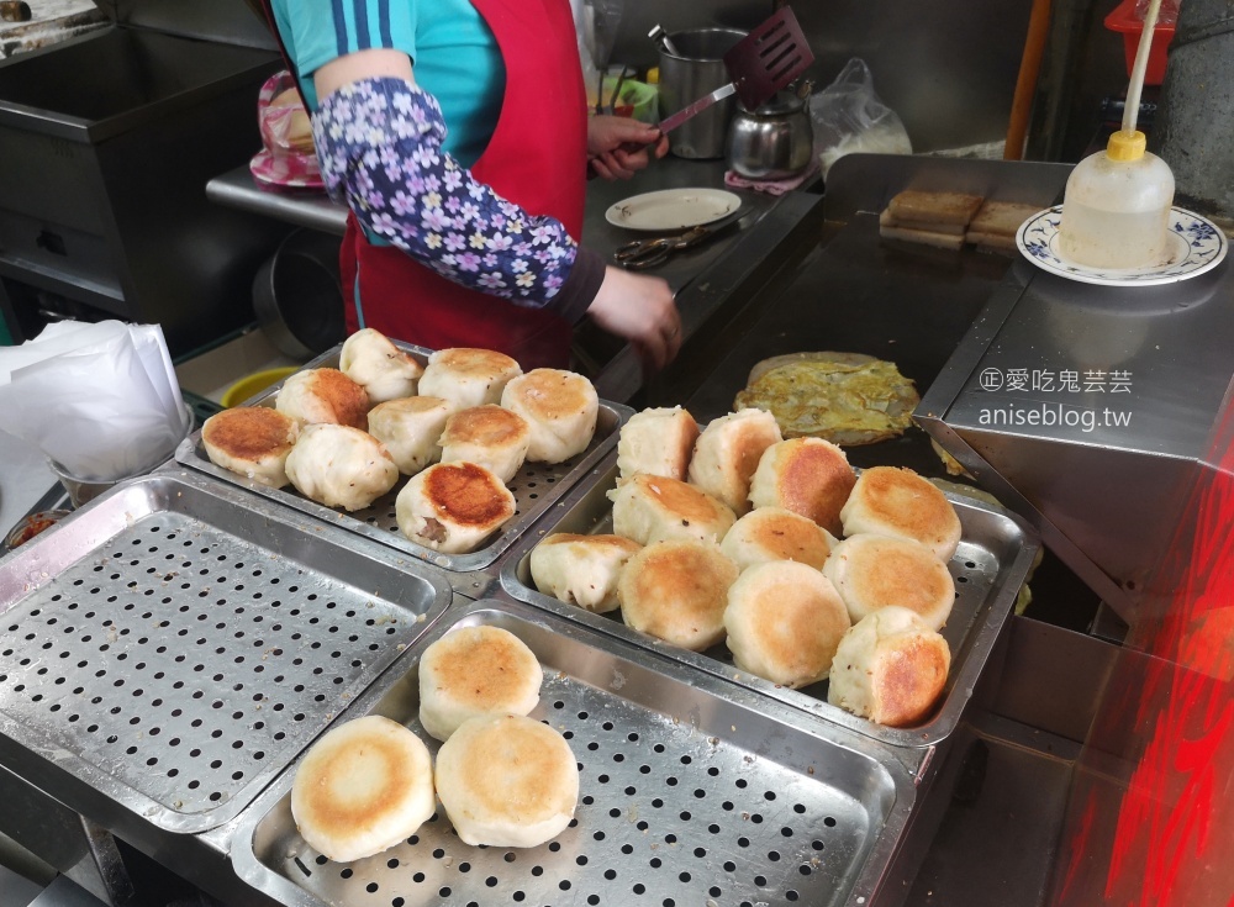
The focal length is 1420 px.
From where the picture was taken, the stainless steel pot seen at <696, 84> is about 1.959 meters away.
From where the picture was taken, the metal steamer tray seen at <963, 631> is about 1.006 meters away.
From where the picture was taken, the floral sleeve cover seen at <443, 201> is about 1.150 meters away.
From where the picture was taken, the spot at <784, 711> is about 0.938 meters away.
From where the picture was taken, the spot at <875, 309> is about 1.608 meters away.
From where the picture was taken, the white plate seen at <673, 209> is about 1.852 meters away.
